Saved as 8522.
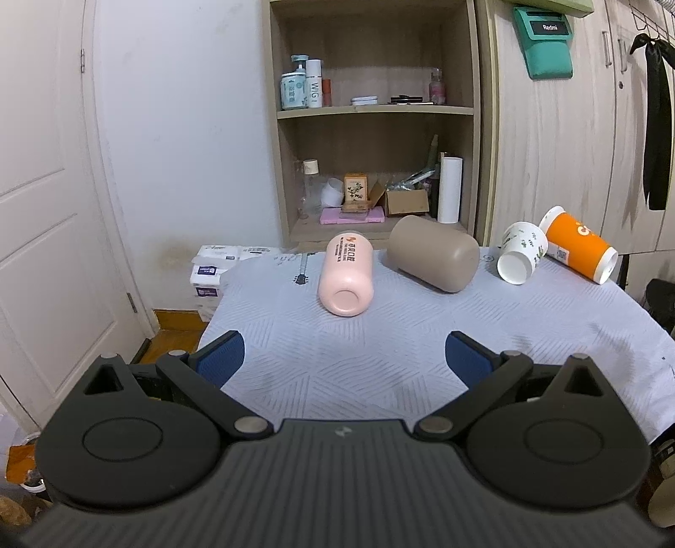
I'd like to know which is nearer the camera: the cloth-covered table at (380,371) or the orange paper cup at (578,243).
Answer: The cloth-covered table is closest.
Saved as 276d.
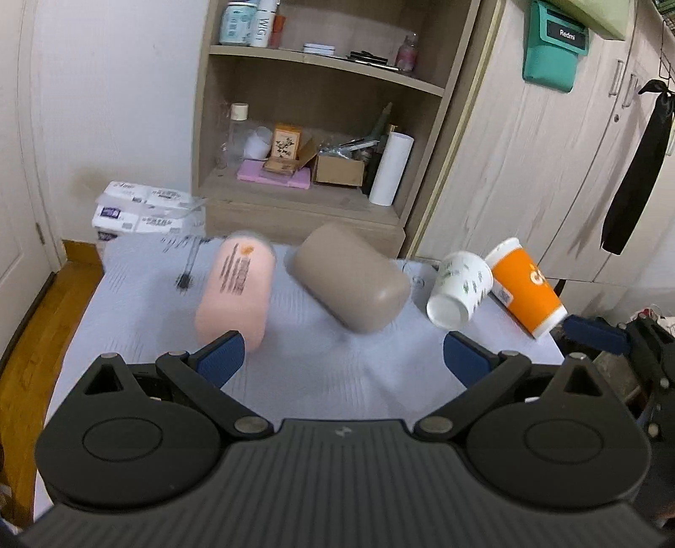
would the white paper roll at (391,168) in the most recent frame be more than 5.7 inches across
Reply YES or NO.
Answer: NO.
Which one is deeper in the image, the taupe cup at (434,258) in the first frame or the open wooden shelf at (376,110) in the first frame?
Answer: The open wooden shelf, I'd say.
